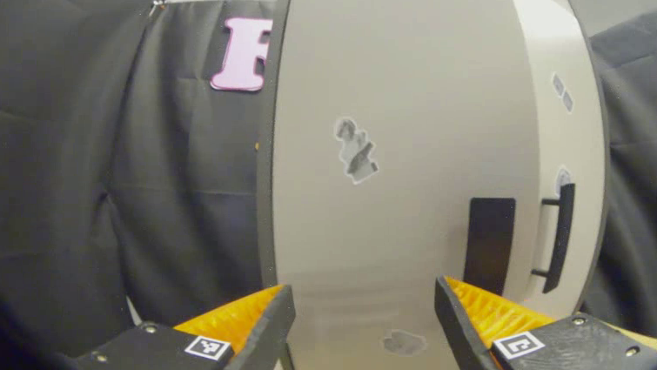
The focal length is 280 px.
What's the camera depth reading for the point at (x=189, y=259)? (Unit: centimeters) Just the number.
79.0

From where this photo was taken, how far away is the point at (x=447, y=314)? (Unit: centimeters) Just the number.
12.0

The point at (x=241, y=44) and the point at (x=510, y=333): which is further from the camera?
point at (x=241, y=44)

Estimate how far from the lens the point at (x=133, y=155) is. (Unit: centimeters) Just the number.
75.6

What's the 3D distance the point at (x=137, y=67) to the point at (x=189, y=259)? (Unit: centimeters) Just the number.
78.3

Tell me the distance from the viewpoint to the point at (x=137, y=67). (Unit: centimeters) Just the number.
75.9

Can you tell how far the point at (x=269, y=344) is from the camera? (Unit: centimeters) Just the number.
10.3

